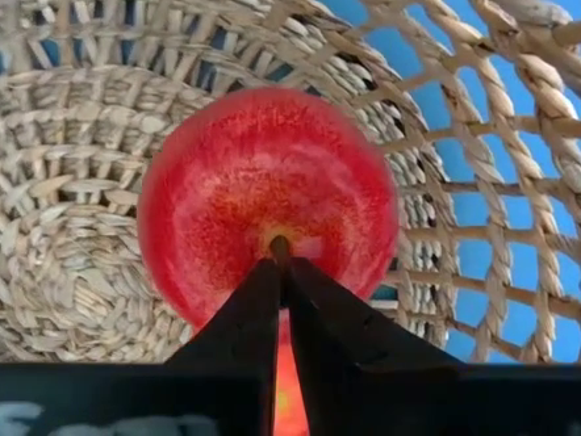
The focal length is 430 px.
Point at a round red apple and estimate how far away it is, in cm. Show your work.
Location: (267, 171)
Endpoints: (139, 223), (389, 179)
Span in pixels = √((389 − 139)² + (223 − 179)²) = 254 px
Real span ≈ 7.5 cm
Distance from the camera = focal length × real span / span in pixels = 430 × 7.5 / 254 = 12.7 cm
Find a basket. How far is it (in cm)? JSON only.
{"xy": [28, 75], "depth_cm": 20.9}
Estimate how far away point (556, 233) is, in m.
0.137
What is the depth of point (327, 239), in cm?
11.7
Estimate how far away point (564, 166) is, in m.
0.115
